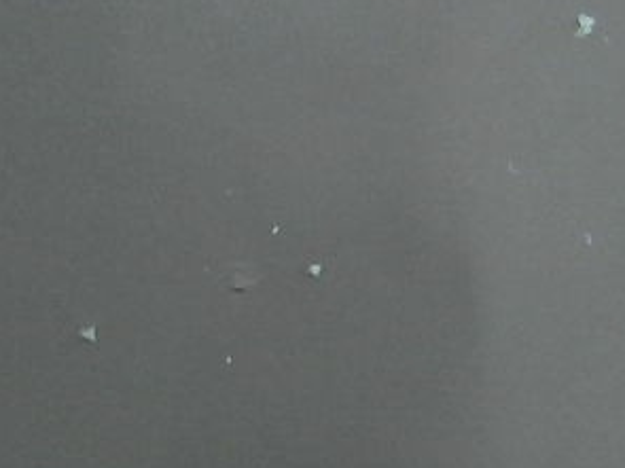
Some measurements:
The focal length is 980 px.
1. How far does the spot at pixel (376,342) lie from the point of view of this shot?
That's 21.4 centimetres.
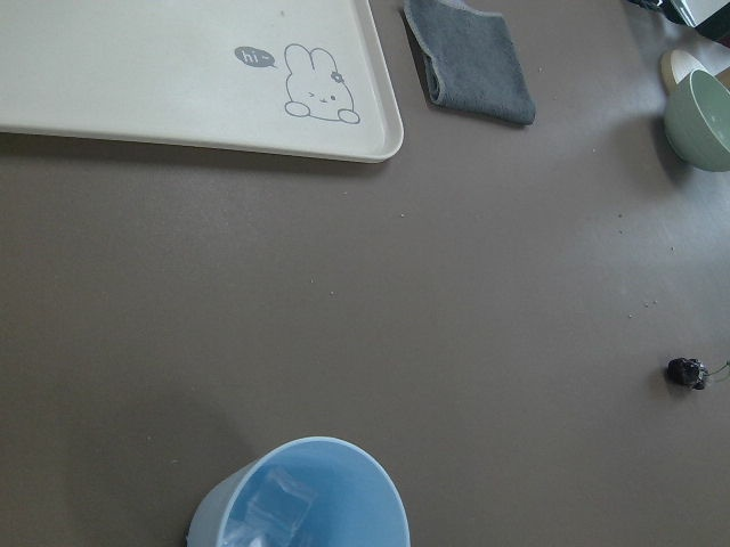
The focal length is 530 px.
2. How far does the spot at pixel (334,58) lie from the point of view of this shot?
That's 39.5 centimetres.
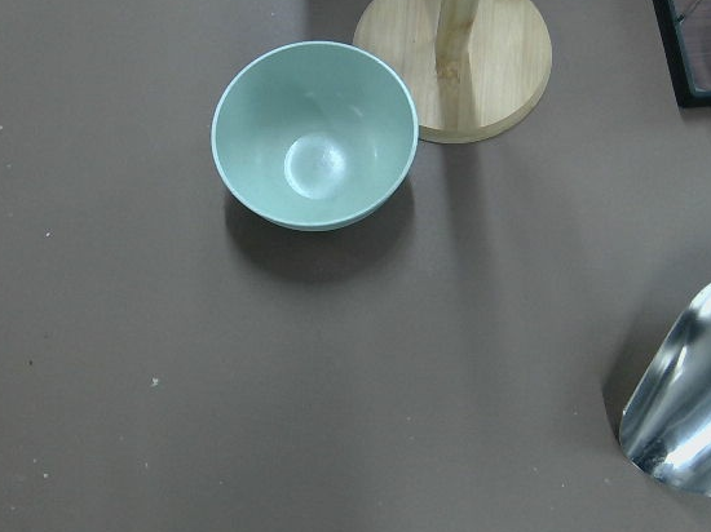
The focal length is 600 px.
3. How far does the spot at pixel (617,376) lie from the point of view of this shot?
That's 39.3 centimetres.
